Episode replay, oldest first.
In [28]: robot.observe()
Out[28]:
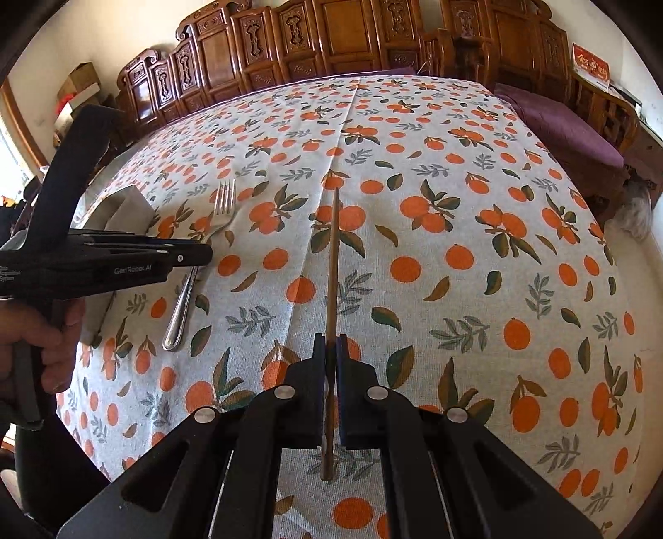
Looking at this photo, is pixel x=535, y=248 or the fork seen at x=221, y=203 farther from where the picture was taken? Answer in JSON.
{"answer": "fork seen at x=221, y=203"}

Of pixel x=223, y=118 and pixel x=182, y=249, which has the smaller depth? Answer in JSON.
{"answer": "pixel x=182, y=249"}

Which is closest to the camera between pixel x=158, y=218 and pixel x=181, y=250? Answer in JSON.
{"answer": "pixel x=181, y=250"}

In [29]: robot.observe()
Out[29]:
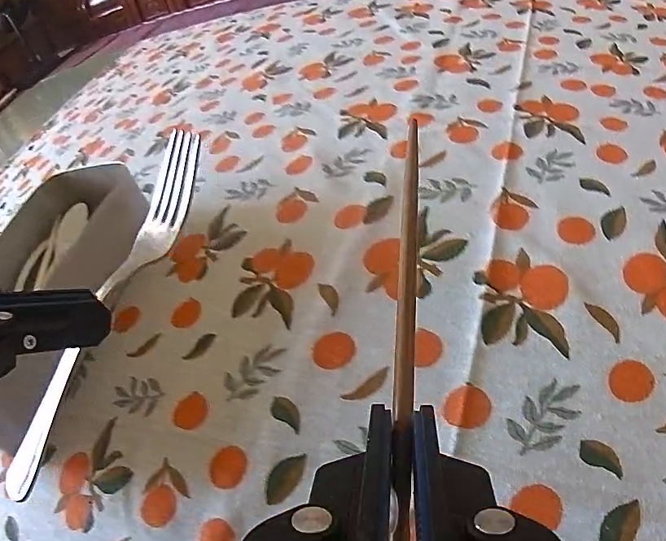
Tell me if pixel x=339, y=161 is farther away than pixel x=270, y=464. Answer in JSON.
{"answer": true}

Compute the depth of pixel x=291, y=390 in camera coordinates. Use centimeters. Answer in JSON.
{"answer_cm": 23.2}

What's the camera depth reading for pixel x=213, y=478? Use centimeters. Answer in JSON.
{"answer_cm": 21.2}

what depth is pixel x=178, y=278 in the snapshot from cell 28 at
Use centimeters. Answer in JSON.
{"answer_cm": 20.5}

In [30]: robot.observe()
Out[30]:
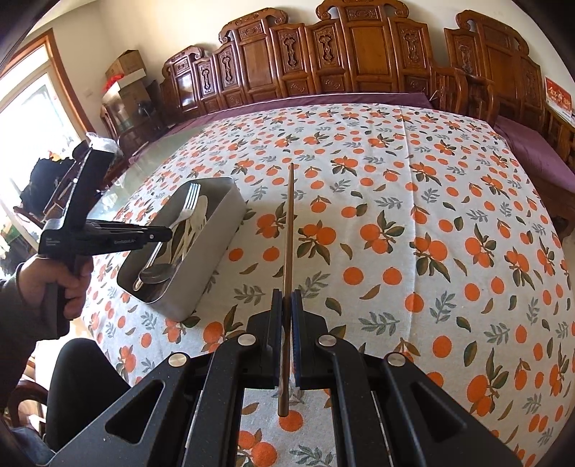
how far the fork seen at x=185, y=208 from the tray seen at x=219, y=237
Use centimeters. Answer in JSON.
{"answer_cm": 11.4}

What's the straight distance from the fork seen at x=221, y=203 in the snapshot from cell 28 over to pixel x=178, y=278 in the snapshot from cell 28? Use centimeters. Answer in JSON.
{"answer_cm": 9.7}

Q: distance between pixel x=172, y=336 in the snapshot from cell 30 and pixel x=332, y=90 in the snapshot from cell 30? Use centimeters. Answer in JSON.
{"answer_cm": 134.5}

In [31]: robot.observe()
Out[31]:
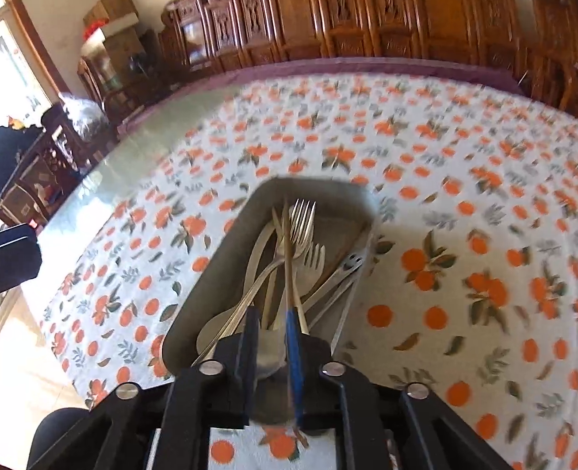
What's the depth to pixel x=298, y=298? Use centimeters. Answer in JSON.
{"answer_cm": 21.7}

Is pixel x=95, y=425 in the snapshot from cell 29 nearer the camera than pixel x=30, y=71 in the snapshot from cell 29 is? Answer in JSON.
{"answer": true}

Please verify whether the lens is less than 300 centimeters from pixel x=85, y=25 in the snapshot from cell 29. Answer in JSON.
{"answer": true}

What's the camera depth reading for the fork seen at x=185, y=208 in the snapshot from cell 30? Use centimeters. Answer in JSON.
{"answer_cm": 33.8}

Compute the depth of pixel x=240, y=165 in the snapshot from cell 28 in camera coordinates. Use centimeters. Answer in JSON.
{"answer_cm": 29.5}

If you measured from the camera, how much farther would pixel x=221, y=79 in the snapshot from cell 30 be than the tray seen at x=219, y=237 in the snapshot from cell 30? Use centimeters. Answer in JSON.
{"answer_cm": 95.9}

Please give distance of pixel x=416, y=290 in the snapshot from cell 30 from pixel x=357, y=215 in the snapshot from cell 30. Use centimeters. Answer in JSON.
{"answer_cm": 12.1}

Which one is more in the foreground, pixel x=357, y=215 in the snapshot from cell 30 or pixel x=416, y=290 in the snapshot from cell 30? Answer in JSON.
{"answer": "pixel x=416, y=290 in the snapshot from cell 30"}

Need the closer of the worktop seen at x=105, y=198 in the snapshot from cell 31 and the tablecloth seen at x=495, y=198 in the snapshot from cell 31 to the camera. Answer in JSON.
{"answer": "tablecloth"}

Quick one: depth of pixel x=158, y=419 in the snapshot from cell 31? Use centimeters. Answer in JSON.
{"answer_cm": 5.9}

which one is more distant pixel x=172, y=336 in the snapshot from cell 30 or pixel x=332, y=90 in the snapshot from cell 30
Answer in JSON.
{"answer": "pixel x=332, y=90 in the snapshot from cell 30"}

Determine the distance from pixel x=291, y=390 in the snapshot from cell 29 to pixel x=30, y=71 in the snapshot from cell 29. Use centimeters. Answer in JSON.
{"answer_cm": 203.6}

